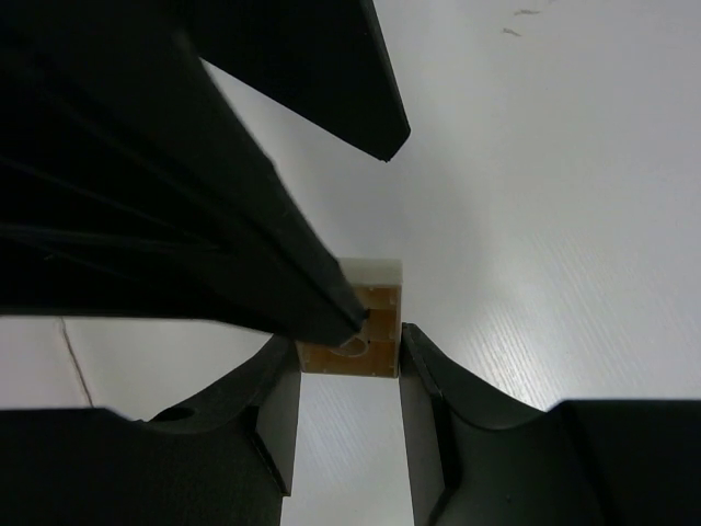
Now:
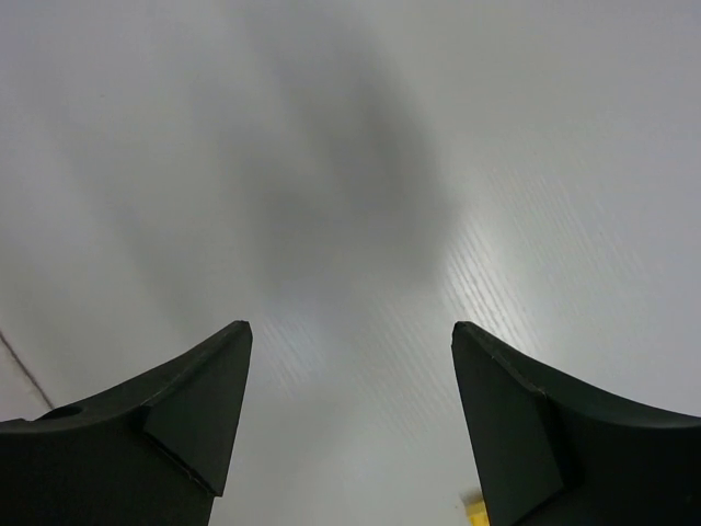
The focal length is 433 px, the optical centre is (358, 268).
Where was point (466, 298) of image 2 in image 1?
hidden
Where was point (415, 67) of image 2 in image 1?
[469, 271]
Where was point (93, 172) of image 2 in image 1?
hidden
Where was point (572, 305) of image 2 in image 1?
hidden
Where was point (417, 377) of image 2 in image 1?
out of view
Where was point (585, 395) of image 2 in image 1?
on the gripper
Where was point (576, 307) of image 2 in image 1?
hidden
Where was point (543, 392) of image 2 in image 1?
on the gripper
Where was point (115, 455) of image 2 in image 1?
on the gripper
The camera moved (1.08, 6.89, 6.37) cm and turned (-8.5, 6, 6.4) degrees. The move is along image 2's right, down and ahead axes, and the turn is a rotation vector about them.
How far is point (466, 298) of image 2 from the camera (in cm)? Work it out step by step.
Match in image 1: hidden, so can't triangulate
Depth ~ 28.3 cm
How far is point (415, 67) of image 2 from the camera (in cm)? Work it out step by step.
Match in image 1: (469, 271)
Lens distortion: small
Corrected for the turn = (469, 271) rotated by (8.5, -6, -6.4) degrees = (419, 197)
Disparity in y = 197 - 67 = 130 px
Pixels from centre = 197 - 268 = -71 px
Depth = (focal length * move down - pixels from centre * move ahead) / disparity = (433 * 6.89 - (-71) * 6.37) / 130 = (2983.37 - (-452.27)) / 130 = 3435.64 / 130 = 26.4 cm
